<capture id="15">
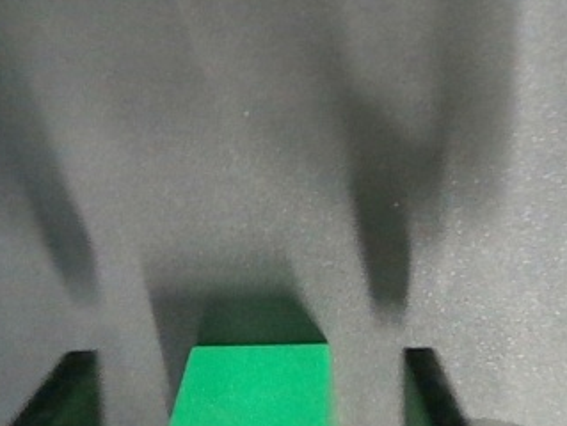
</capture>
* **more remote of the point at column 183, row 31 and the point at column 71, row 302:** The point at column 71, row 302.
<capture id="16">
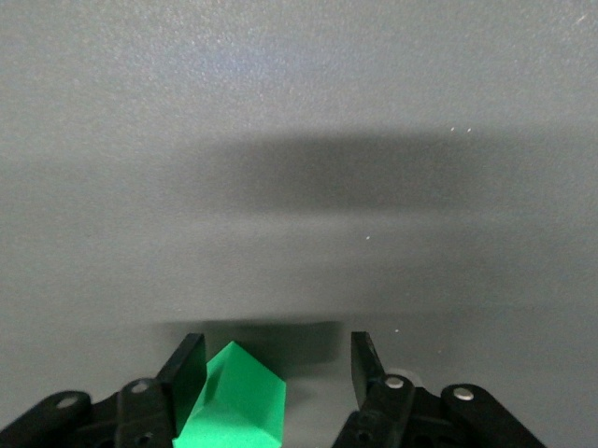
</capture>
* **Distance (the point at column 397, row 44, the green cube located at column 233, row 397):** 5.6 in.
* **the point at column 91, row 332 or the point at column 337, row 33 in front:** The point at column 337, row 33.
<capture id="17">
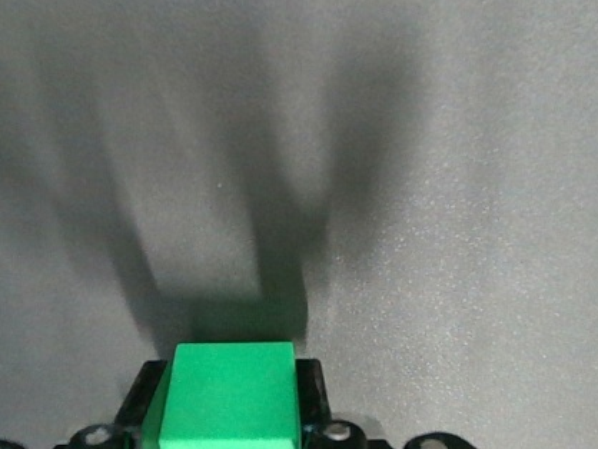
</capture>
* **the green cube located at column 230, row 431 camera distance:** 5.3 in.
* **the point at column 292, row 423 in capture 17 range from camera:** 5.4 in.
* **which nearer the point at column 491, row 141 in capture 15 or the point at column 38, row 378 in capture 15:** The point at column 491, row 141 in capture 15.
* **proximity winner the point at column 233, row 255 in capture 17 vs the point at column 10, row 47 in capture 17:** The point at column 10, row 47 in capture 17.
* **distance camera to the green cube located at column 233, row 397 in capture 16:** 5.4 in.
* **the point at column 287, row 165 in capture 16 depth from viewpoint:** 5.5 in.
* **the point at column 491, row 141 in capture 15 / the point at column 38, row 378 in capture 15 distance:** 5.2 in.
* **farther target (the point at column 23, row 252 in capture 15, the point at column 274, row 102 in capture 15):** The point at column 23, row 252 in capture 15.
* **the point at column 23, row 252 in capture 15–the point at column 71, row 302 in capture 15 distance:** 0.7 in.
